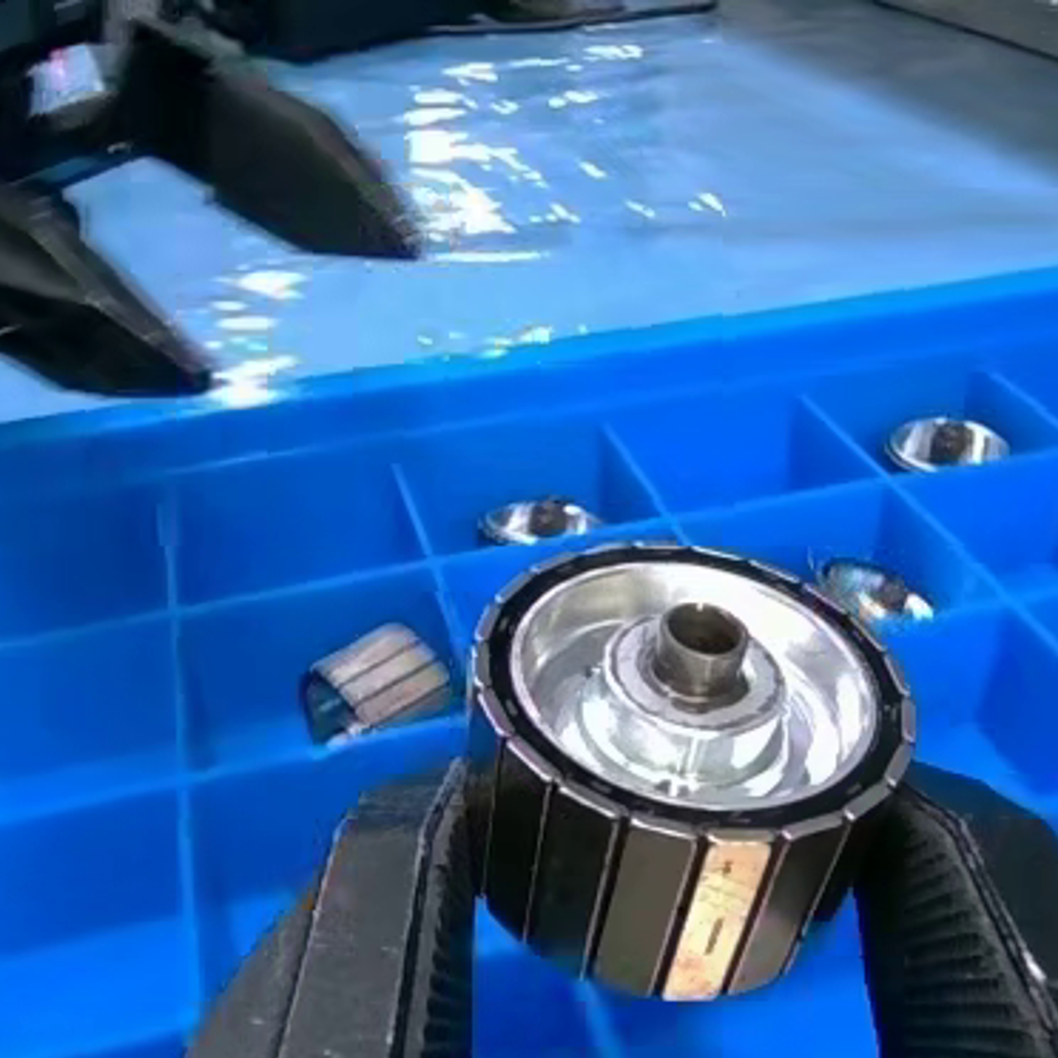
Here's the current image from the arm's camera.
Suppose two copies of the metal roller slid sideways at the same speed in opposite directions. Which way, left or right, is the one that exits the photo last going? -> left
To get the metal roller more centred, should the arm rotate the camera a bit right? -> yes
